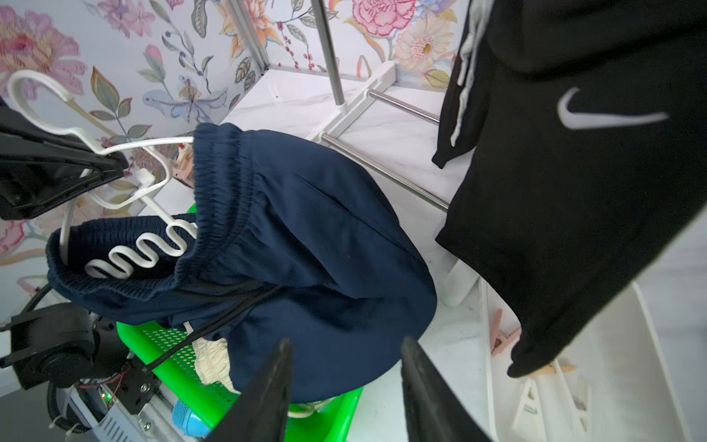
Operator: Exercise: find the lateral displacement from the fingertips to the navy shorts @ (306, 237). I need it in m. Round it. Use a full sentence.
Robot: In the left-right direction, the navy shorts @ (306, 237) is displaced from the claw by 0.03 m to the left.
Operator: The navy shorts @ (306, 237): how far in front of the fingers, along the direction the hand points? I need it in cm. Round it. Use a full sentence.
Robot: Looking down the gripper's axis, the fingertips are behind the navy shorts @ (306, 237) by 11 cm.
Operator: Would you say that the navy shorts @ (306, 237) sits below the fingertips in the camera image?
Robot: No.
